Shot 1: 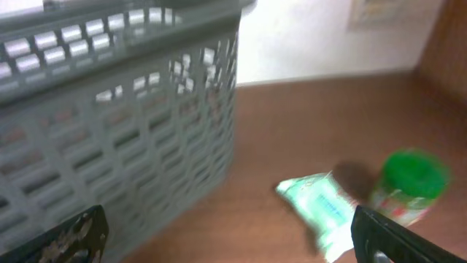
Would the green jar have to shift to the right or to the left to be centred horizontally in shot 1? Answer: left
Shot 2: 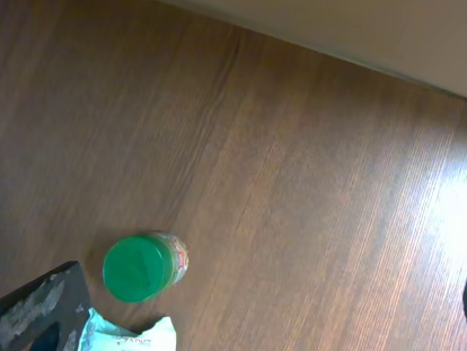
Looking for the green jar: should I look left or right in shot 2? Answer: left
